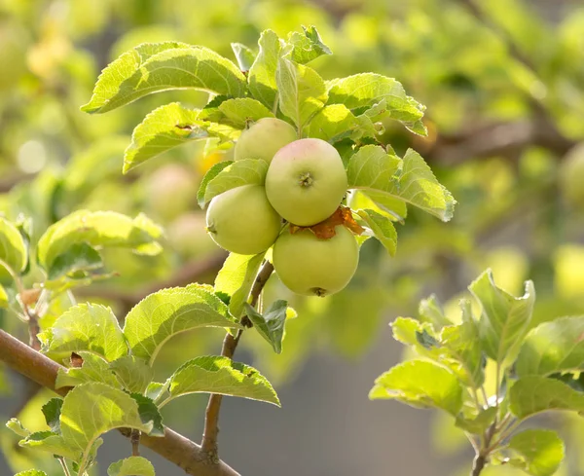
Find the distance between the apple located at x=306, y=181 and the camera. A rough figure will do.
789 mm.
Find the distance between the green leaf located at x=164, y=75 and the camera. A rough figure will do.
853 mm.
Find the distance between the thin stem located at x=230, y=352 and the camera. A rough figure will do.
865 mm.
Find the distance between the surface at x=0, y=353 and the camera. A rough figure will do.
823 mm.
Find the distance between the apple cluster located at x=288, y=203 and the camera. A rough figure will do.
799 mm.
